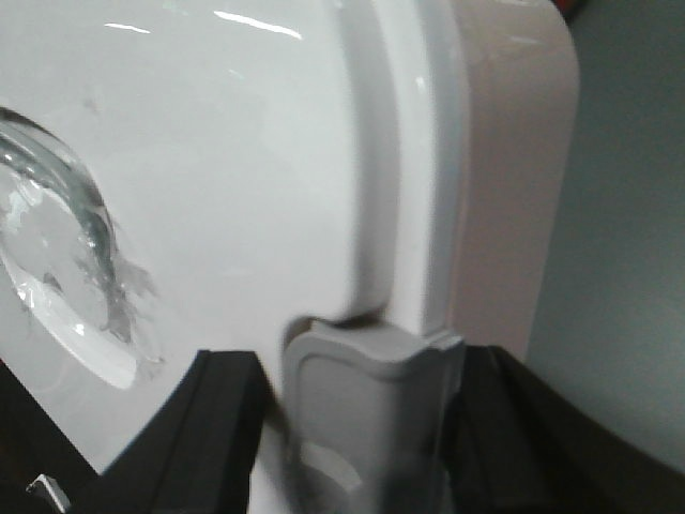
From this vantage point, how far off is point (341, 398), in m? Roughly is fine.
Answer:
0.09 m
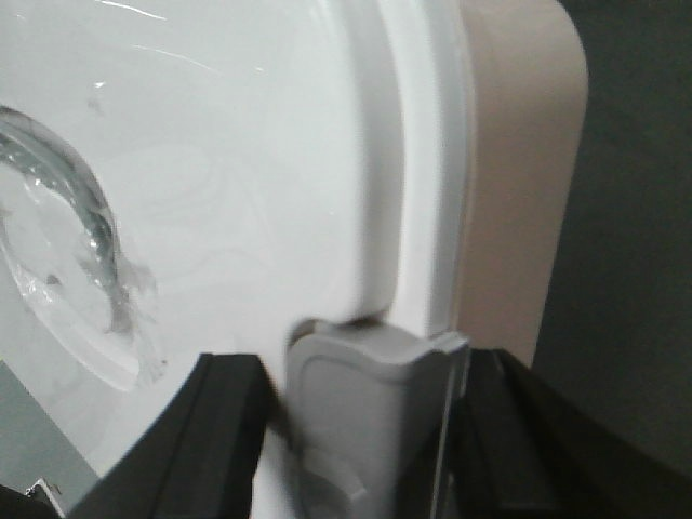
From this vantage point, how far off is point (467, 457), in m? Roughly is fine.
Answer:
0.08 m
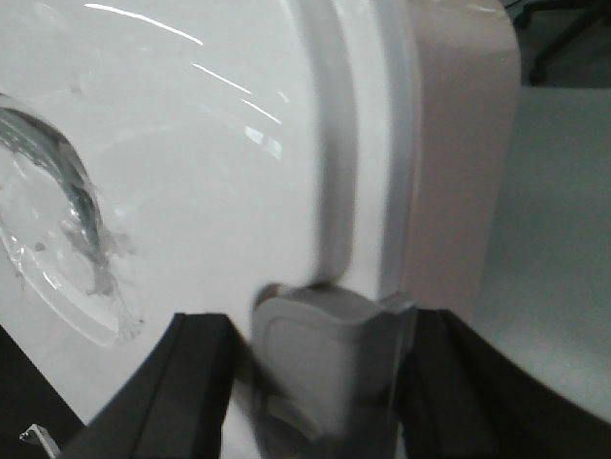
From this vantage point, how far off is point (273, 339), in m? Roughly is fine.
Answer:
0.11 m
